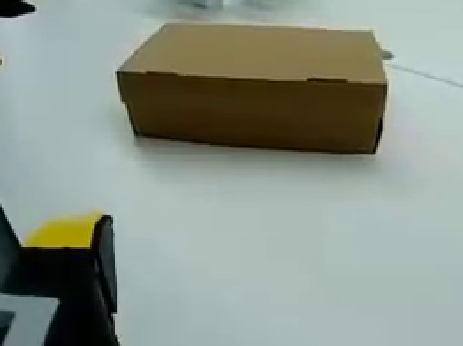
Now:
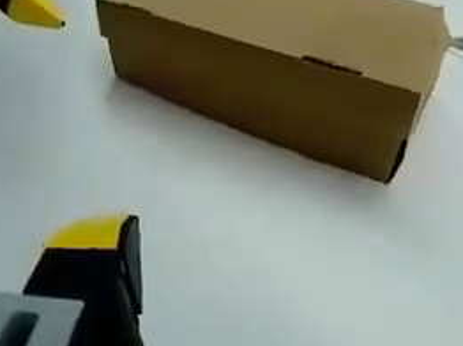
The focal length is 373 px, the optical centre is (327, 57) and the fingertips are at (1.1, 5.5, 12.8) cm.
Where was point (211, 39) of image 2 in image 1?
[225, 83]
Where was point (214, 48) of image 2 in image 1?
[224, 89]
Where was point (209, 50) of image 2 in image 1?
[219, 91]
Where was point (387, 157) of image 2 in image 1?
[370, 135]
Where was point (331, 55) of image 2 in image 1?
[321, 74]
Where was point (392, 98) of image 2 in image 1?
[369, 93]
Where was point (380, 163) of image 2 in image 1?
[364, 140]
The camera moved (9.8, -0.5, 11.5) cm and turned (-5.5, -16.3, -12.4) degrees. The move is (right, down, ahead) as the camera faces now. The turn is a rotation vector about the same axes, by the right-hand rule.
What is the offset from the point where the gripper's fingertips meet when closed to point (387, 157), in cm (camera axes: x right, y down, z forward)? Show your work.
In image 1: (370, 135)
Lens distortion: small
With the camera's turn undone = (370, 135) rotated by (5.5, 16.3, 12.4) degrees = (466, 122)
Disparity in x = 466 - 387 = 79 px
Pixels from centre = 466 - 327 = 139 px
Depth = (focal length * move right - pixels from centre * move ahead) / disparity = (373 * 9.8 - 139 * 11.5) / 79 = (3655.4 - 1598.5) / 79 = 2056.9 / 79 = 26.0 cm
Right of the camera ≈ 4.3 cm
Down from the camera ≈ 7.3 cm
Offset = (right, down, depth) - fingertips = (4.3, 7.3, 26.0) - (1.1, 5.5, 12.8) = (3.2, 1.8, 13.2) cm
Is that point where the fingertips would close? no
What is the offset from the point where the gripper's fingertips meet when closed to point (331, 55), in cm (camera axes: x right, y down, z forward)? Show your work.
In image 1: (321, 74)
Lens distortion: small
With the camera's turn undone = (321, 74) rotated by (5.5, 16.3, 12.4) degrees = (429, 48)
Disparity in x = 429 - 331 = 98 px
Pixels from centre = 429 - 327 = 102 px
Depth = (focal length * move right - pixels from centre * move ahead) / disparity = (373 * 9.8 - 102 * 11.5) / 98 = (3655.4 - 1173) / 98 = 2482.4 / 98 = 25.3 cm
Right of the camera = (x - centre x) * depth / focal length = (331 - 327) * 25.3 / 373 = 0.3 cm
Down from the camera = (y - centre y) * depth / focal length = (55 - 57) * 25.3 / 373 = -0.1 cm
Offset = (right, down, depth) - fingertips = (0.3, -0.1, 25.3) - (1.1, 5.5, 12.8) = (-0.8, -5.6, 12.5) cm
Is that point where the fingertips would close? no
